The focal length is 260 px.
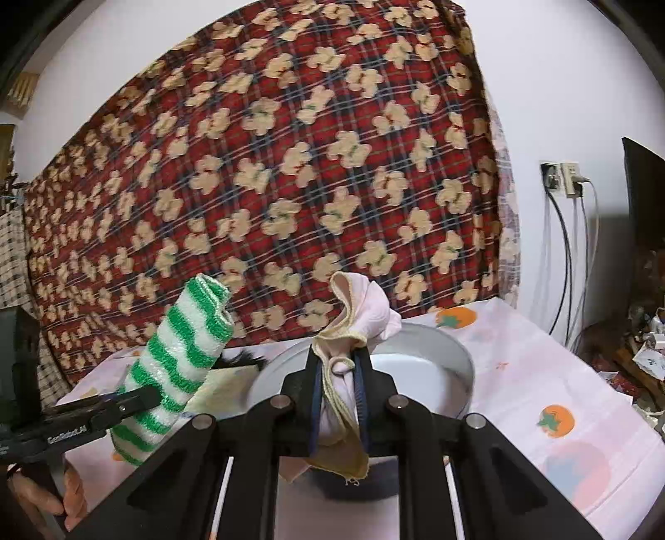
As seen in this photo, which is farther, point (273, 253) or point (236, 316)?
point (236, 316)

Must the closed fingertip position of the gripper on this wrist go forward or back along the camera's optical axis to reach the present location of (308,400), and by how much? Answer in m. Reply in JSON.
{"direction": "back", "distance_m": 0.052}

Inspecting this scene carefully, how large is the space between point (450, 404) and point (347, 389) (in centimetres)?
23.3

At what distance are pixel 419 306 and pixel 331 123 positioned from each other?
1.337 feet

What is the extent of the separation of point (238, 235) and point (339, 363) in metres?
0.416

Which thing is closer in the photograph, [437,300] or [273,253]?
[273,253]

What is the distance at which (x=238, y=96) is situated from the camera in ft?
1.179

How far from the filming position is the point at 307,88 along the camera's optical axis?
37.2 cm

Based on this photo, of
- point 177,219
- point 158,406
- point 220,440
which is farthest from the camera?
point 177,219

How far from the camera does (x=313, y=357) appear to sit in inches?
3.98

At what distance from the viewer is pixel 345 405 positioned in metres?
0.093

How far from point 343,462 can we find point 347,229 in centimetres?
41.6

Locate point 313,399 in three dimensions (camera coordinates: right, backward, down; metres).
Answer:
(-0.007, -0.077, 0.037)

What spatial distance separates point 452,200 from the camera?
0.450m

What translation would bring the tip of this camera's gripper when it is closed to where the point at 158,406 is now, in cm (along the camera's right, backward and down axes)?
(-14.7, -2.7, 6.2)

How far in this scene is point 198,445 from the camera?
5.1cm

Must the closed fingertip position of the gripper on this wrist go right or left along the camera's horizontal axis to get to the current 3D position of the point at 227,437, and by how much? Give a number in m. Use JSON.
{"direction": "left", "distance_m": 0.034}

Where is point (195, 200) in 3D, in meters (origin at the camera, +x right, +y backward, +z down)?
(-0.279, -0.432, -0.172)

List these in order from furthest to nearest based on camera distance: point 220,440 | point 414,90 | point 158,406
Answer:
point 414,90 → point 158,406 → point 220,440

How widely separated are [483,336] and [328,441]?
400 mm

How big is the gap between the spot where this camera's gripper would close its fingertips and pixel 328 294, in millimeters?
384

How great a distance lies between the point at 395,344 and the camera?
1.304 feet

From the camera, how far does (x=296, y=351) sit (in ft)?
1.238

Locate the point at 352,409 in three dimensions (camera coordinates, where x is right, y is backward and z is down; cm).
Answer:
(0.7, -9.3, 4.9)

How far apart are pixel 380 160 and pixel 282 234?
22.4 centimetres

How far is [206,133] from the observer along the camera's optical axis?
1.256ft
